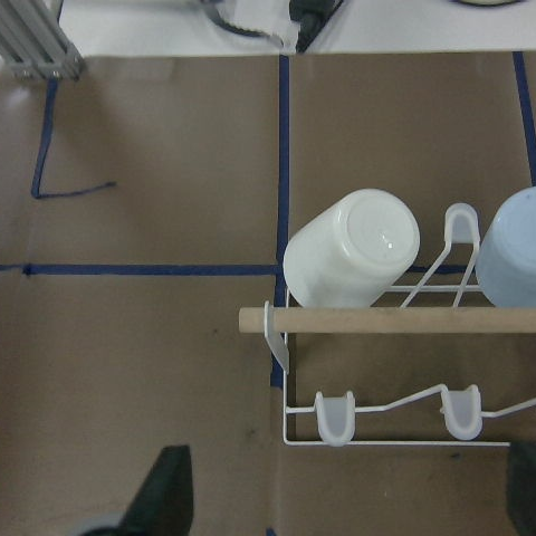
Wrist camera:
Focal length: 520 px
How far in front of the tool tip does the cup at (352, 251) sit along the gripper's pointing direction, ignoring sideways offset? 148 millimeters.
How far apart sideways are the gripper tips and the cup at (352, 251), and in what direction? 13 millimeters right.
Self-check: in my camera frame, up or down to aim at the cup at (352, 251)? Up.
